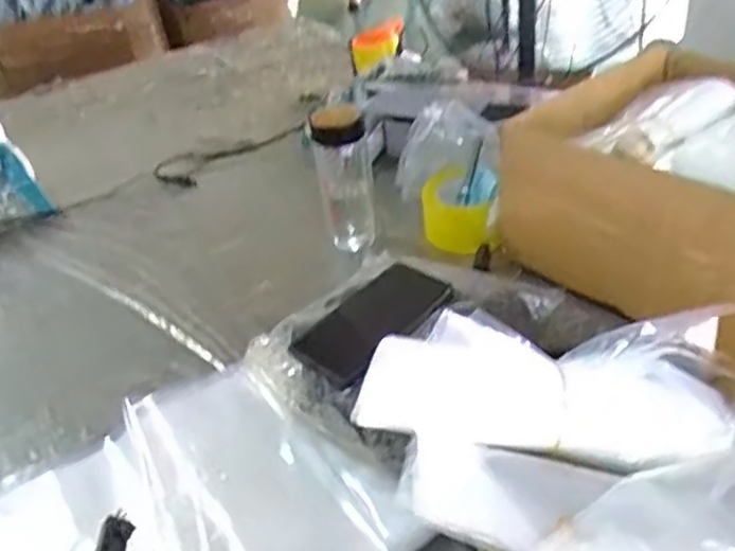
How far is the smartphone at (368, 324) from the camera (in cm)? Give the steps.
Opposite edges: (314, 370), (425, 273)
Actual size parallel to the image plane ~ 14.1 cm
Apparent size = sqrt((425 - 314)**2 + (370 - 273)**2) = 147 px
Focal length ~ 720 px
Distance = focal length * actual size / apparent size = 720 * 14.1 / 147 = 69.1 cm
